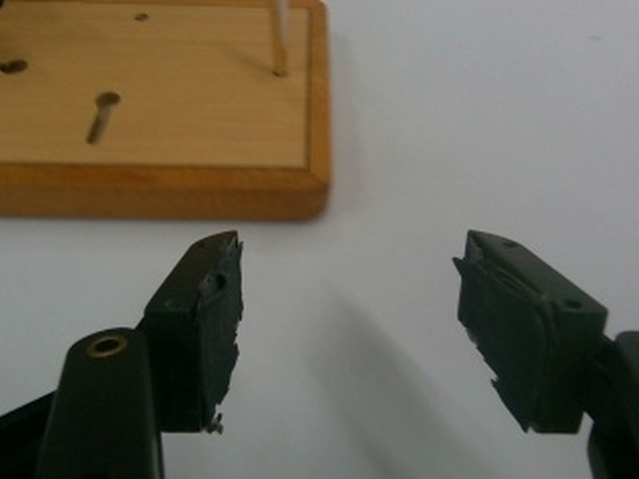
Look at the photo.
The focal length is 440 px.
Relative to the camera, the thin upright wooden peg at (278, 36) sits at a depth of eighteen centimetres.
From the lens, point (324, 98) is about seventeen centimetres away.
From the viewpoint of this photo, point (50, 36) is nineteen centimetres away.
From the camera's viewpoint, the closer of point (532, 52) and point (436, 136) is point (436, 136).
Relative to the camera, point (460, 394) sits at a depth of thirteen centimetres.
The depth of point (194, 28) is twenty centimetres.
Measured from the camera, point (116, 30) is nineteen centimetres away.
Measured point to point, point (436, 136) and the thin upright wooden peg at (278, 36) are eight centimetres apart.
